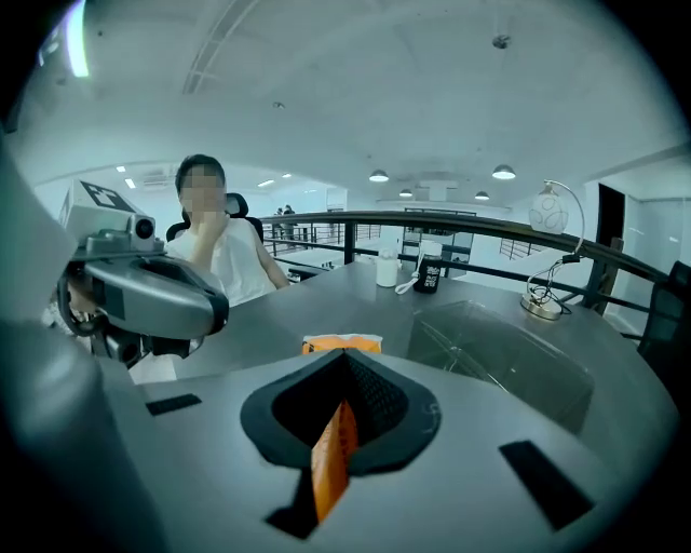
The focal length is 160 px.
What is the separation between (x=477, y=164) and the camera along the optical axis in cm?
323.0

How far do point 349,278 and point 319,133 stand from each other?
12.819 feet

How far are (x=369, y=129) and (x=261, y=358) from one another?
4272mm

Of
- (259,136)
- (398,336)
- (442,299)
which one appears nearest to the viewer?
(398,336)

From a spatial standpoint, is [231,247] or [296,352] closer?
[296,352]

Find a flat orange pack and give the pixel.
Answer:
[332, 464]

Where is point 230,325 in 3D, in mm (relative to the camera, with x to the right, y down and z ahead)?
(-247, 117, 298)

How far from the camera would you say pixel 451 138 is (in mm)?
2669

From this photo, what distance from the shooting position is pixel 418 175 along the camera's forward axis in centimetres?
480.2

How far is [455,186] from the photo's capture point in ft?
14.617

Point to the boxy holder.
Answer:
[507,356]

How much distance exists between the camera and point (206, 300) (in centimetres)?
6.9

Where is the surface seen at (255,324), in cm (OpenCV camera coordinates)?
(-19.3, 11.4, 31.3)

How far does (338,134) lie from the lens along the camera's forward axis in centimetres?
308.5

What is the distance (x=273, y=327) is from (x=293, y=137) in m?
4.042

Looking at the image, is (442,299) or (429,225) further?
(429,225)

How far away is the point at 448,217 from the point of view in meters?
0.650

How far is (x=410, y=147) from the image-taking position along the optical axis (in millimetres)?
3386

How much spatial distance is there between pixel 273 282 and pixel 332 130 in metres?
3.829
